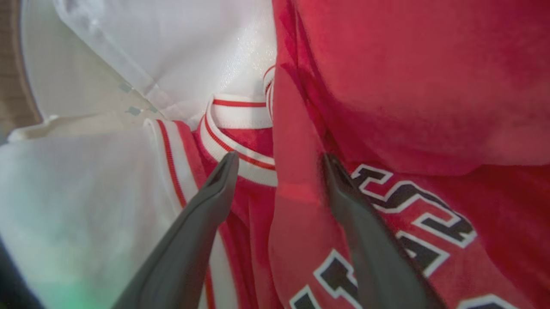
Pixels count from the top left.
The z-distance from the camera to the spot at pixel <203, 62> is 13 centimeters.
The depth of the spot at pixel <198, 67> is 13 centimeters.
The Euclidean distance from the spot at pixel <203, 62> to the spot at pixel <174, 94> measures 3 centimeters.
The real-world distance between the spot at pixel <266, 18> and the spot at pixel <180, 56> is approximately 6 centimeters.
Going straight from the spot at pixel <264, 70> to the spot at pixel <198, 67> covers 4 centimeters.
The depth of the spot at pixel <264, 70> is 14 centimeters.
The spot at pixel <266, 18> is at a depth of 14 centimeters.
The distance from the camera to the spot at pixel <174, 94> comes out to 13 centimeters.
